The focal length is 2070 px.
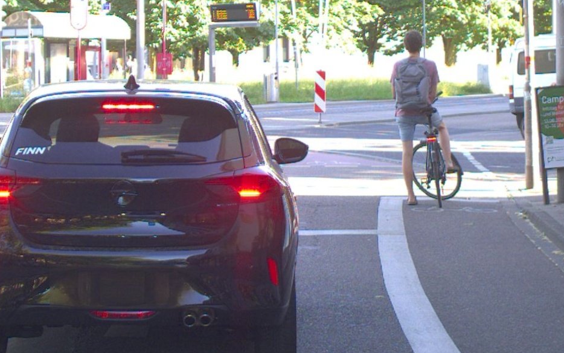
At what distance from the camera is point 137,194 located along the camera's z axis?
9.74 m

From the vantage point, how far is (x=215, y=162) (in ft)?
32.4

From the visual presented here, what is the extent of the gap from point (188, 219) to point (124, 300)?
53 cm

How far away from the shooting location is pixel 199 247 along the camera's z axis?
9755mm

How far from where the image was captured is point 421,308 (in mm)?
13201

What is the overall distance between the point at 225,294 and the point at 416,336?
2.55 metres

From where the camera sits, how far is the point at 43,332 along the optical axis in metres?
9.79

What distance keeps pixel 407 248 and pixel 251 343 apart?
7.11m

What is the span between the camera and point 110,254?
966cm

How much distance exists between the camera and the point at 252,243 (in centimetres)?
978

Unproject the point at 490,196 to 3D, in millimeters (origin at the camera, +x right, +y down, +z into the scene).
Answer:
(2437, 229, 24352)

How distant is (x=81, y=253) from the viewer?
960 cm

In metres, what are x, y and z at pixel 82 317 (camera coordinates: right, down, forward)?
(-0.93, 0.65, 9.66)

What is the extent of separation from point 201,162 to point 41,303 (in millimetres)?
1006

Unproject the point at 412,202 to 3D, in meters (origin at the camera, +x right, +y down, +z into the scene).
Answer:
(1.42, 0.28, 22.69)

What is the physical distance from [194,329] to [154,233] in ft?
1.95

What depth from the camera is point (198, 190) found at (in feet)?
31.8

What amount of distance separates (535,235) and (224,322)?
9013 millimetres
